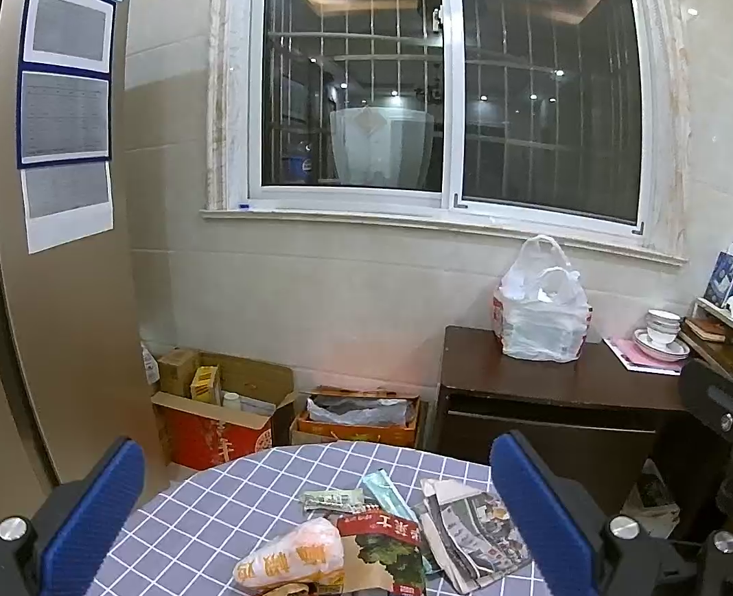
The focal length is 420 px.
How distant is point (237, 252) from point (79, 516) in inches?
54.92

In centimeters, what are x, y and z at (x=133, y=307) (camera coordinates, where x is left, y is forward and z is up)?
(65.3, 106.2, -2.3)

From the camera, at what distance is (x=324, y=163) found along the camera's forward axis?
143.0 centimetres

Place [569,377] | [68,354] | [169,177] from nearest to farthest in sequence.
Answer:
[68,354] → [569,377] → [169,177]

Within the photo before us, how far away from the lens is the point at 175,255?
144.4 centimetres

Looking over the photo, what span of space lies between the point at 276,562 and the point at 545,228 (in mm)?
1175

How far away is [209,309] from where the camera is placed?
1.476 m

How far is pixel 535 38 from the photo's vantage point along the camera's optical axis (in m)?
1.101

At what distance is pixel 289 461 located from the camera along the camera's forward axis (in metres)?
0.541

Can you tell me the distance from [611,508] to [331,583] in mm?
975

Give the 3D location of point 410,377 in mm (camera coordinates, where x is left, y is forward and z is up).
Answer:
(-147, 1383, -263)

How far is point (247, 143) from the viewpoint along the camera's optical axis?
1399mm

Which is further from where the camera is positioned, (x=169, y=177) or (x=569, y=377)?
(x=169, y=177)

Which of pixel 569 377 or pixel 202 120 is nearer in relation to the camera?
pixel 569 377

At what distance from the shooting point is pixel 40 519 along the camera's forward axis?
0.058 m

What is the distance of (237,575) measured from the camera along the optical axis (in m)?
0.310

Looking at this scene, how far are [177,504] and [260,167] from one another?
125.7 centimetres

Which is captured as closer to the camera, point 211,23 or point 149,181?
point 211,23

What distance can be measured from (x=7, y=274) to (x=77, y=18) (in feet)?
2.056

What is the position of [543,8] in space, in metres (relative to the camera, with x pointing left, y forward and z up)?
(-0.608, 1.058, 0.943)

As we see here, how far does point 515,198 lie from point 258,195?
0.885 meters

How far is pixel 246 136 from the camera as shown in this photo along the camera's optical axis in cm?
138.6

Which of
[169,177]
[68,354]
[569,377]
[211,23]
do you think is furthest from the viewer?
[169,177]
